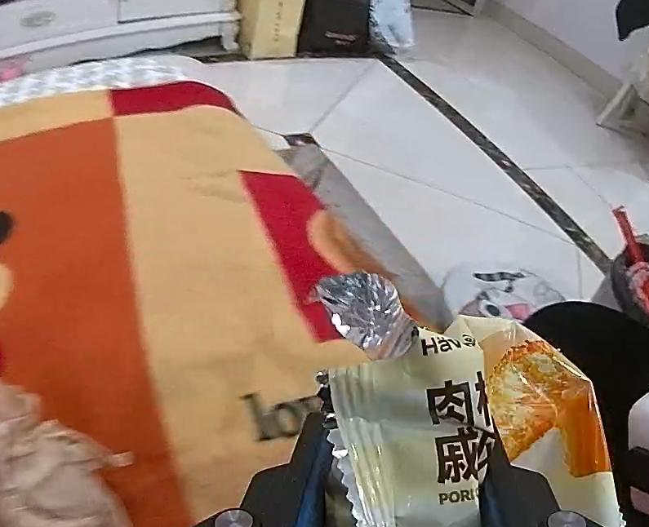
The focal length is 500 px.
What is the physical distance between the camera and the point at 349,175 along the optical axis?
1246 millimetres

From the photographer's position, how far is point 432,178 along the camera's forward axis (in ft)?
4.31

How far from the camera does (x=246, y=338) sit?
0.25 meters

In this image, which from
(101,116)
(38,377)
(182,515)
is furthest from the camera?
(101,116)

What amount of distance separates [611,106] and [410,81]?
93.1cm

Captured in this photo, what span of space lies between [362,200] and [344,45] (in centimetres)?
94.9

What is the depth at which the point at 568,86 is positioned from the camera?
7.410 ft

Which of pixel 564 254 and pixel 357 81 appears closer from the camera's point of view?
pixel 564 254

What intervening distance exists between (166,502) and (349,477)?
122mm

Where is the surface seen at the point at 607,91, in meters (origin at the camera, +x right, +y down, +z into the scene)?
(1.480, -0.971, 2.292)

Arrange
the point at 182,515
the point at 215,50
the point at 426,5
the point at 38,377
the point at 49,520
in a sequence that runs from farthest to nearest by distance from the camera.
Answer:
the point at 426,5, the point at 215,50, the point at 38,377, the point at 182,515, the point at 49,520

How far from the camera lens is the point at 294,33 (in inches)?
66.59

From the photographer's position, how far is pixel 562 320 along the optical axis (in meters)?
0.33

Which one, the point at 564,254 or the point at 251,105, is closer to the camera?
the point at 564,254

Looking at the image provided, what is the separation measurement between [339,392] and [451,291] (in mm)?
701

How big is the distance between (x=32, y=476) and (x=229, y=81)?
1.55m

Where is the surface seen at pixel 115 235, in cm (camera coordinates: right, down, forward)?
(-12.5, -1.9, 28.1)

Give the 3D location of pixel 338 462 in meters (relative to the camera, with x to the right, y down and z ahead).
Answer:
(0.002, 0.040, 0.097)

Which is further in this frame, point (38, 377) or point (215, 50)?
point (215, 50)

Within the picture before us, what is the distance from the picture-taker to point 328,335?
0.26 metres

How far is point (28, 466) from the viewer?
146mm

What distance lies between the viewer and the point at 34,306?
0.772 feet

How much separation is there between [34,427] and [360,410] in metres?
0.13
